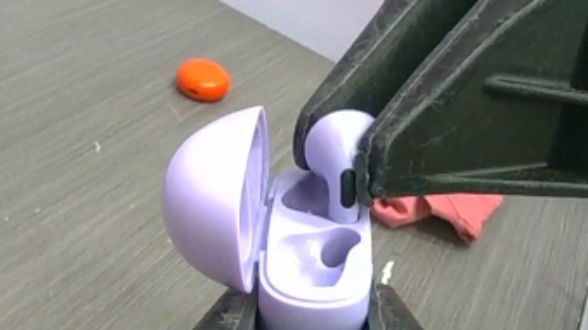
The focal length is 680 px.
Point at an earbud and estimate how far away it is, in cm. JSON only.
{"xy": [333, 141], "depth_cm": 13.2}
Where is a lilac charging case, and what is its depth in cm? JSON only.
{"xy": [248, 231], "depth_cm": 11.9}
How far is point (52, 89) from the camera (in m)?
0.57
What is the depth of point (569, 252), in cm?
62.6
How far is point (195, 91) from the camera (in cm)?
62.2
